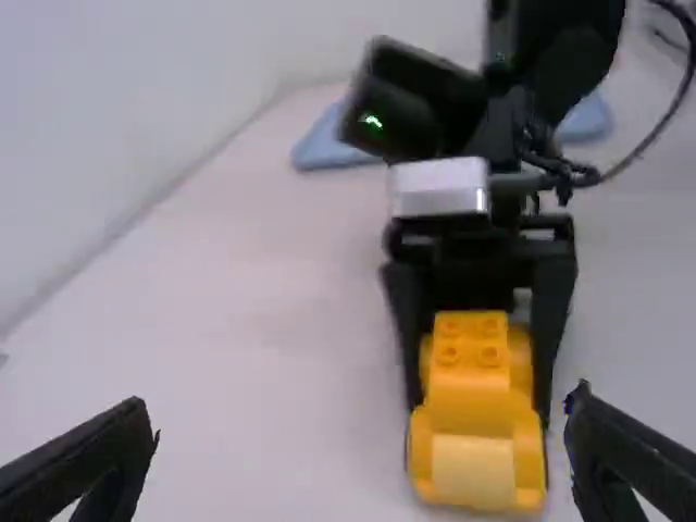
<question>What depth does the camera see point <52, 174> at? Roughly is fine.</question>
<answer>45 cm</answer>
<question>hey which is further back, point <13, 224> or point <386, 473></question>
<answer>point <13, 224></answer>
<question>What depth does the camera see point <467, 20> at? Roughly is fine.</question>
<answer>74 cm</answer>
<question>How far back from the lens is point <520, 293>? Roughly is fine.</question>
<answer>29 cm</answer>
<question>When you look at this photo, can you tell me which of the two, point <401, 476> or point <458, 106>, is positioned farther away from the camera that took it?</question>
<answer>point <458, 106></answer>
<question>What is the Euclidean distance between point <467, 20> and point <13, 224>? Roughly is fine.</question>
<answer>74 cm</answer>
